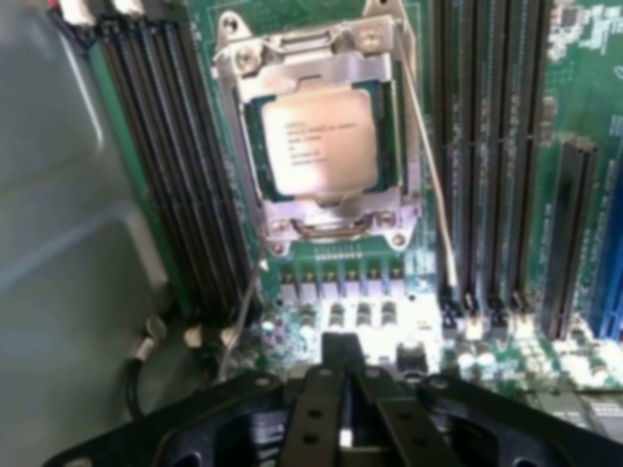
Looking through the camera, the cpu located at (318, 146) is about 15 cm away.
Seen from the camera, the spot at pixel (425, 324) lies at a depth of 19 cm.
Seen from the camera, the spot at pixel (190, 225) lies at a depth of 18 cm.
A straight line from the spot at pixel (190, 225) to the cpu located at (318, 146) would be 7 cm long.
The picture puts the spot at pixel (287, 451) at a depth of 7 cm.
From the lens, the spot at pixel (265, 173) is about 17 cm away.
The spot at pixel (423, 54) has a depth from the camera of 14 cm.
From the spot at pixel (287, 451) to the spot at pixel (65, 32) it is 16 cm.
